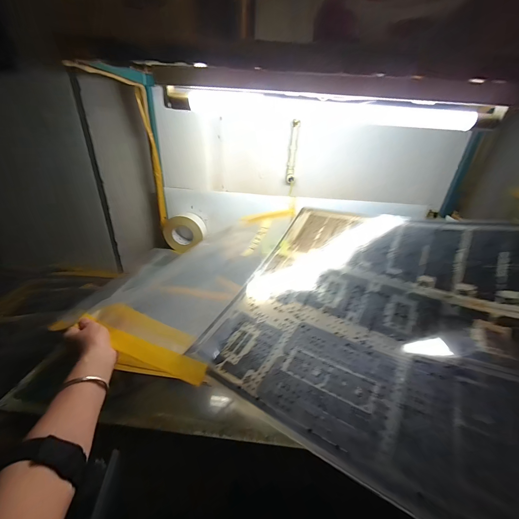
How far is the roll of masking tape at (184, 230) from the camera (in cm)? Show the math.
Endpoints: (162, 233), (206, 233)
True size ≈ 16.2 cm
Size in the image = 206 − 162 = 44 px
Focal length ≈ 240 px
Distance from the camera = focal length × true size / size in the image = 240 × 16.2 / 44 = 88.4 cm
